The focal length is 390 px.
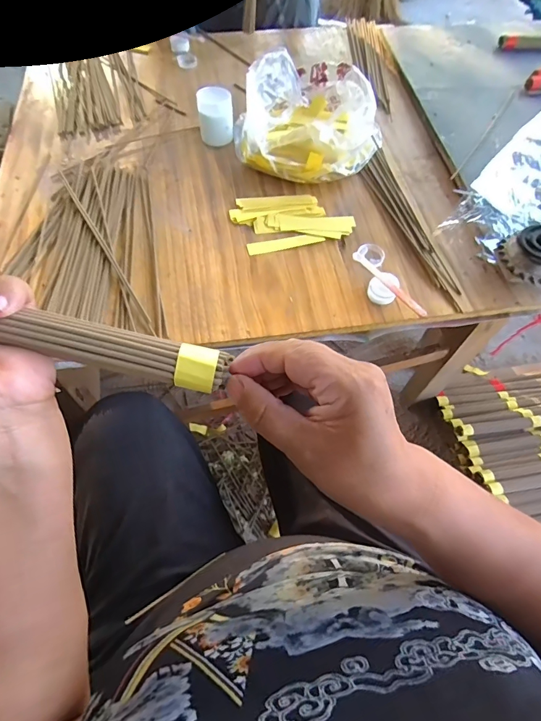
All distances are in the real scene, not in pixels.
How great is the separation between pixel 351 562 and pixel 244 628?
155 mm

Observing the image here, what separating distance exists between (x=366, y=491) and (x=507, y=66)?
0.979 m

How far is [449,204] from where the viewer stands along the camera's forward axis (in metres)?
0.594

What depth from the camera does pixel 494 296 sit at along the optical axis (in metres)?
0.518

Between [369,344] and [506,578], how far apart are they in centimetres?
78.3

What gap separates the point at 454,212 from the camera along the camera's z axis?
0.575 m

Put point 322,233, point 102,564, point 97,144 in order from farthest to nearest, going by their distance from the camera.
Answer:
point 97,144, point 322,233, point 102,564

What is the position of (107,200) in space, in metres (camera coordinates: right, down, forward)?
(-0.237, -0.232, 0.567)

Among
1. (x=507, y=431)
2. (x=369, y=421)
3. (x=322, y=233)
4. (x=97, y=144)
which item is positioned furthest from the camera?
(x=507, y=431)

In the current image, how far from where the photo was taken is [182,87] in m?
0.742

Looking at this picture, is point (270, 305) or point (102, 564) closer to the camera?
point (102, 564)

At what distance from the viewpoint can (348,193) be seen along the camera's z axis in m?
0.611

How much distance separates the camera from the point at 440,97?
712mm

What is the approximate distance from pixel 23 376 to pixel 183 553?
0.947 ft

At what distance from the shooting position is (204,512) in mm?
450

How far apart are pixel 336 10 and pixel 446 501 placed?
7.534 ft

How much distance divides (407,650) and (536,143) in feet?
2.401

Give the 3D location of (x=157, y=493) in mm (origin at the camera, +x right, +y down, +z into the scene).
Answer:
(-120, 141, 414)

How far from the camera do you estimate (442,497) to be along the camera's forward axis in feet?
0.694

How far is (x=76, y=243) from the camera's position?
1.736 ft

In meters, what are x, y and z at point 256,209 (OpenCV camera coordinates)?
(-0.021, -0.223, 0.575)

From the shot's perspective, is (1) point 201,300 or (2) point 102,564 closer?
(2) point 102,564

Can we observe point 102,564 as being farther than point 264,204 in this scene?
No
